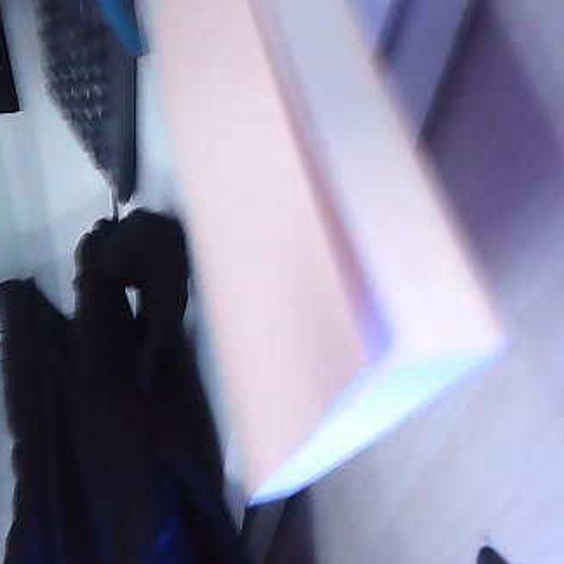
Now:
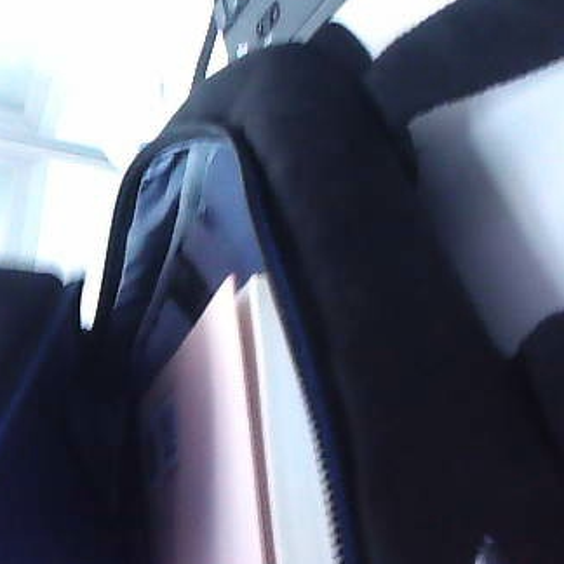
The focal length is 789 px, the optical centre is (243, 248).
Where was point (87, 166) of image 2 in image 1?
hidden
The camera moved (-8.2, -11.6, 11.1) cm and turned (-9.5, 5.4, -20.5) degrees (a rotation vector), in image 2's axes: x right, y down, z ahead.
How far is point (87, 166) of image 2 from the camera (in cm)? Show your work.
Same point in image 1: hidden, so can't triangulate
Estimated depth: about 78.4 cm
